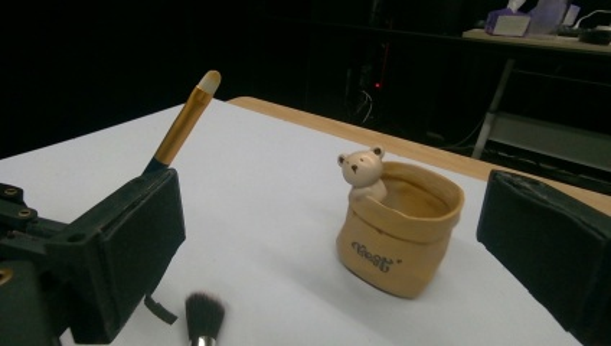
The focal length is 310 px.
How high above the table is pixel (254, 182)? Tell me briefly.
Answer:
Pixel (254, 182) is 0.000 meters above the table.
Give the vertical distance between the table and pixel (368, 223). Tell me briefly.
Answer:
Pixel (368, 223) is 0.060 meters above the table.
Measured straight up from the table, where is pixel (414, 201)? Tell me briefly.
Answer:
Measured up from the table, pixel (414, 201) is at 0.049 meters.
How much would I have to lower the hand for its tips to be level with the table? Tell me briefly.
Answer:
The tool tip's height over the table is 0.137 meters.
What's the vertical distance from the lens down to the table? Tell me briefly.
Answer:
The lens's height over the table is 0.200 meters.
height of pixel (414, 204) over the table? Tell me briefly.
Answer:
Relative to the table, the height of pixel (414, 204) is 0.047 meters.
